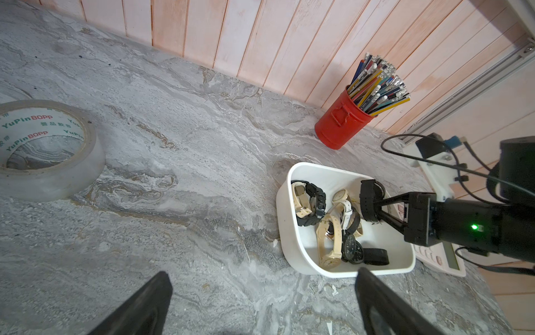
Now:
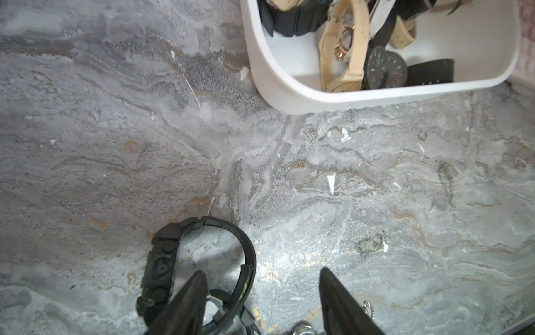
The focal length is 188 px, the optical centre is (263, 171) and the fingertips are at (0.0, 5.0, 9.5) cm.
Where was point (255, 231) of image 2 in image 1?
out of view
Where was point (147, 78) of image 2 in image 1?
[223, 241]
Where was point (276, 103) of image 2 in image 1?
[294, 266]
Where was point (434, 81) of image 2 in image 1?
[379, 262]
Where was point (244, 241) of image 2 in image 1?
out of view
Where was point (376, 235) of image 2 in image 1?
out of view
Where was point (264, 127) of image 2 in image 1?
[286, 280]
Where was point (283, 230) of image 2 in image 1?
out of view
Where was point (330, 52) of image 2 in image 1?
[322, 236]
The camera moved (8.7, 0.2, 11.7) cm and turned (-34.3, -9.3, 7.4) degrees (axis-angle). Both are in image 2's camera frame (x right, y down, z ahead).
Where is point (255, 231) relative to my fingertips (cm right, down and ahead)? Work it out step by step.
Match in image 1: out of view, so can't triangulate
Depth by eye ≈ 17.1 cm
Right of the camera ≈ -0.7 cm
Down from the camera ≈ 5.1 cm
Offset = (right, down, depth) - fingertips = (-0.7, 5.1, 17.1) - (0.0, 5.0, 9.5) = (-0.7, 0.1, 7.6) cm
Would the fingertips close on that exact spot? no
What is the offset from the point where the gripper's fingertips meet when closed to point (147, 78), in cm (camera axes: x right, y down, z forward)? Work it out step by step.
Match in image 1: (223, 241)
Lens distortion: small
Corrected for the turn = (223, 241) rotated by (34.3, 9.3, -7.4) degrees = (257, 127)
Parallax in x = 257 - 147 = 110 px
Pixels from centre = 257 - 263 = -6 px
Depth = (focal length * move right - pixels from centre * move ahead) / parallax = (188 * 8.7 - (-6) * 11.7) / 110 = (1635.6 - (-70.2)) / 110 = 1705.8 / 110 = 15.5 cm
Right of the camera ≈ -9.5 cm
Down from the camera ≈ -7.2 cm
Offset = (right, down, depth) - fingertips = (-9.5, -7.2, 15.5) - (0.0, 5.0, 9.5) = (-9.5, -12.2, 6.0) cm
Would the fingertips close on that exact spot? no
